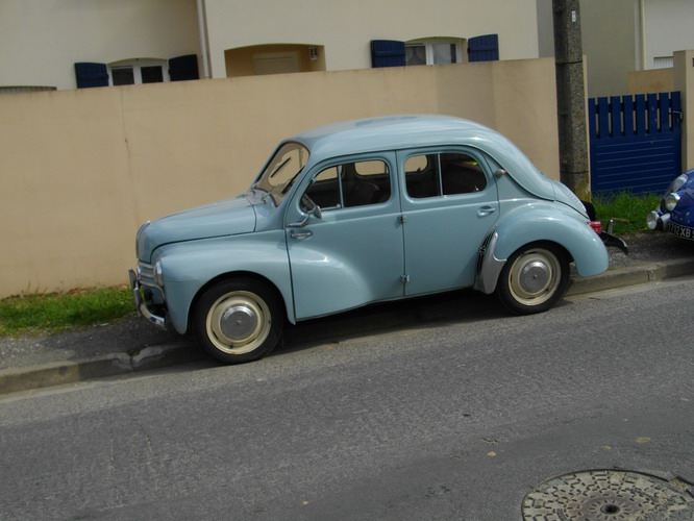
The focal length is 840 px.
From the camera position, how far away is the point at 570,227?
7109 mm

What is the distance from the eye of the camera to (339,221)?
6.76 metres

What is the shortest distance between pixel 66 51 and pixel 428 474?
1140 centimetres

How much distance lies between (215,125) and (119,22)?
518 centimetres

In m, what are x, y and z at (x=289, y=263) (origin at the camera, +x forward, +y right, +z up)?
(6.55, -0.45, -0.02)

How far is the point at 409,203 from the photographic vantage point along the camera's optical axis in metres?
6.89

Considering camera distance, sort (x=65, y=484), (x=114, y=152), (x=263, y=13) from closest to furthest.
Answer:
(x=65, y=484) → (x=114, y=152) → (x=263, y=13)

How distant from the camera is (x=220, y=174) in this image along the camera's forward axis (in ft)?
32.8

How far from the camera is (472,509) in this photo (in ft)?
13.4

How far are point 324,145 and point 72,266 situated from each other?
4.26 m

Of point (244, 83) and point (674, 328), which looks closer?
point (674, 328)

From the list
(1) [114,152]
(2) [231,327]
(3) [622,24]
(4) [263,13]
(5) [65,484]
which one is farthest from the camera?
(3) [622,24]

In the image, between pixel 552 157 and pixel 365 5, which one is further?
pixel 365 5

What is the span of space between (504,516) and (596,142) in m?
8.66

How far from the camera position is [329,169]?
679 centimetres

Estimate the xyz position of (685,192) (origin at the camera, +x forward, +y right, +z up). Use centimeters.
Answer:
(869, 349, 70)

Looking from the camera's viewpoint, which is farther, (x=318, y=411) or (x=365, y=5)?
(x=365, y=5)

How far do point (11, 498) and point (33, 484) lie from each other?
6.9 inches

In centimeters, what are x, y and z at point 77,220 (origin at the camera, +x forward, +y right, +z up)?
(966, -309, 46)

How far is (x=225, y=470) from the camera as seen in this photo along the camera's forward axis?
15.5ft

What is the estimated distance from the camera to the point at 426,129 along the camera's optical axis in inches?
276

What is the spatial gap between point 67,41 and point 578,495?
1204 centimetres

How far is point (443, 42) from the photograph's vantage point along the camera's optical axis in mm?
15195
